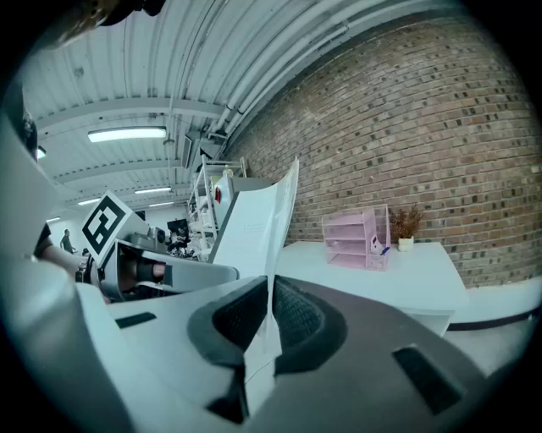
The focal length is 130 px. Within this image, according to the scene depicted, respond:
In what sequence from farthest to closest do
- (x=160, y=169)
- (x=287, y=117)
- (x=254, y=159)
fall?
(x=160, y=169), (x=254, y=159), (x=287, y=117)

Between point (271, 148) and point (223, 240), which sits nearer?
point (223, 240)

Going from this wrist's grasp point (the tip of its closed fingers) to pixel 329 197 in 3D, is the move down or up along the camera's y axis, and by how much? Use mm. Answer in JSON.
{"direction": "up", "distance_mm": 194}

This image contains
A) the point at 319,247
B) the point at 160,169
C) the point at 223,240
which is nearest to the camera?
the point at 223,240

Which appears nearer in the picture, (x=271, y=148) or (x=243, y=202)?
(x=243, y=202)

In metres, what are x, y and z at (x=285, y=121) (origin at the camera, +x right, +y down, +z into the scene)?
(0.170, -1.005, 1.202)

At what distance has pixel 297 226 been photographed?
1323 mm

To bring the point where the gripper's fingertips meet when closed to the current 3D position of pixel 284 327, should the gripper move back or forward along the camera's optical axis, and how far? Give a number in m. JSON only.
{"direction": "back", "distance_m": 0.025}

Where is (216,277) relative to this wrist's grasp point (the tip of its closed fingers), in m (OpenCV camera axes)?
(-0.046, 0.010, 0.007)

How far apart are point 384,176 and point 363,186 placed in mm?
159

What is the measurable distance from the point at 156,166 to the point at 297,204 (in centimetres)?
342.3

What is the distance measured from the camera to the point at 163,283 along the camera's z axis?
87 mm

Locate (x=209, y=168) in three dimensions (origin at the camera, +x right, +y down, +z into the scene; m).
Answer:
(-0.802, -0.605, 1.556)

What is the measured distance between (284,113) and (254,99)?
455 mm

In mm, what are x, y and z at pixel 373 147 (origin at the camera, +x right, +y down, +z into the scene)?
(713, -462, 686)

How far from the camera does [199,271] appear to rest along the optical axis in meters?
0.107

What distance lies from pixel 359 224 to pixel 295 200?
793 millimetres

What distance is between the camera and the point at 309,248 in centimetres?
104.5

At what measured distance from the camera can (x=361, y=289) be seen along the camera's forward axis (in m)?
0.408

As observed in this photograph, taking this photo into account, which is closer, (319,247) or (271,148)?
(319,247)

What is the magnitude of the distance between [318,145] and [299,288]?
1.197 metres

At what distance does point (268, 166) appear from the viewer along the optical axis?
60.17 inches

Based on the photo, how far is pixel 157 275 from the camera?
0.089 meters

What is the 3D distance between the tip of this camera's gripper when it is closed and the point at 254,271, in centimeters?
3.1

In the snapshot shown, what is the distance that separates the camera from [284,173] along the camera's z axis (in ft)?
4.411

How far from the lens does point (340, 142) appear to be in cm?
85.7

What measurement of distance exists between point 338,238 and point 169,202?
16.731 feet
